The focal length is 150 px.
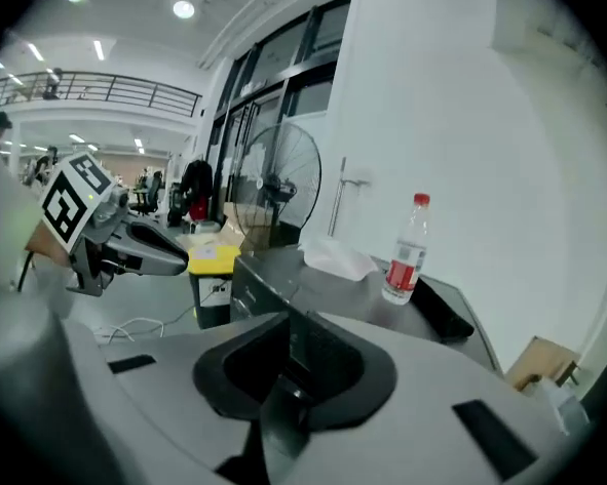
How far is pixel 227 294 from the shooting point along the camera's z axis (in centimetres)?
94.7

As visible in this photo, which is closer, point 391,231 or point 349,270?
point 349,270

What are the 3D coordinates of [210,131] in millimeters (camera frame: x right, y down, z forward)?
(-2284, -2720, 2967)

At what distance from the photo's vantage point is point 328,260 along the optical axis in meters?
0.387

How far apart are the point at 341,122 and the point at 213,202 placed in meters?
2.983

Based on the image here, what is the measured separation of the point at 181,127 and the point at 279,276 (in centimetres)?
543.2

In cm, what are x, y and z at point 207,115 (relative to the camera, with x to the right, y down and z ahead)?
(-229.4, -307.3, 273.9)

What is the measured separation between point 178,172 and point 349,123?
16.209ft

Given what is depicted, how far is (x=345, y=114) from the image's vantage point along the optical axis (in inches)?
32.98

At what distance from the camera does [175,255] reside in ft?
0.570

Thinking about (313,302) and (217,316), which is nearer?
(313,302)

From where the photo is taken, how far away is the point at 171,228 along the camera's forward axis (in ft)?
8.665

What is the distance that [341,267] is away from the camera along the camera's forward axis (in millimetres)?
377

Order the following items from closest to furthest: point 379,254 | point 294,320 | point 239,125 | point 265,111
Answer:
point 294,320 → point 379,254 → point 265,111 → point 239,125

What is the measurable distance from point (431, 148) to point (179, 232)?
3658 millimetres

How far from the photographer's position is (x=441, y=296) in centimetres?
32.2

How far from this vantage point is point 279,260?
0.401 meters

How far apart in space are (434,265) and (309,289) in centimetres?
75.0

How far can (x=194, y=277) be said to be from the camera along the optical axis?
0.790m

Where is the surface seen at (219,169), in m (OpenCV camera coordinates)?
(-1.674, -1.452, 2.694)

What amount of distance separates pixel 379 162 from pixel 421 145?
0.250m

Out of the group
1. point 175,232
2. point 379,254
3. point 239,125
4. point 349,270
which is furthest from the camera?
point 175,232

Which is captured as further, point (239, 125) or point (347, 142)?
point (239, 125)
